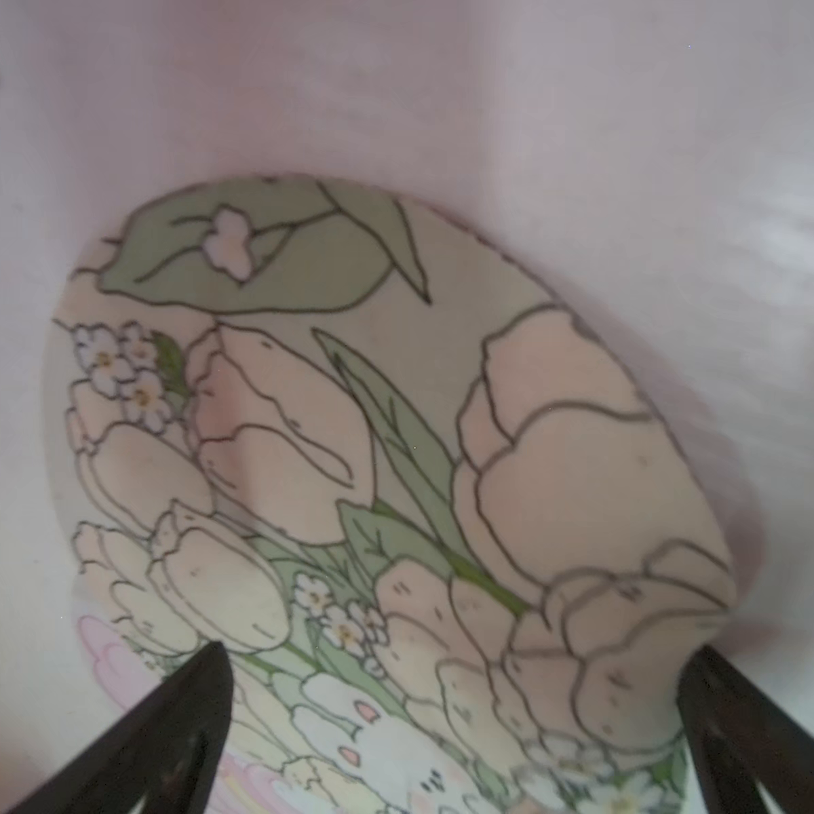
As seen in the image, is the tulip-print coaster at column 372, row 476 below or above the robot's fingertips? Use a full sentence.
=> The tulip-print coaster at column 372, row 476 appears above the robot's fingertips in the image.
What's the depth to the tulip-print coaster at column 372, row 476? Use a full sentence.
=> Measured from the camera, the tulip-print coaster at column 372, row 476 is 95 millimeters away.
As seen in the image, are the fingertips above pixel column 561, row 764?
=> Yes.
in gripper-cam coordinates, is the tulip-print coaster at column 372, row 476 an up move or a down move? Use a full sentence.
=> Pointing the TCP at the tulip-print coaster at column 372, row 476 means moving it in the image up.
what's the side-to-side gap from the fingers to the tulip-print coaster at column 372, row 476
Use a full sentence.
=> The lateral shift required before the jaws line up with the tulip-print coaster at column 372, row 476 is 19 millimeters to the left.
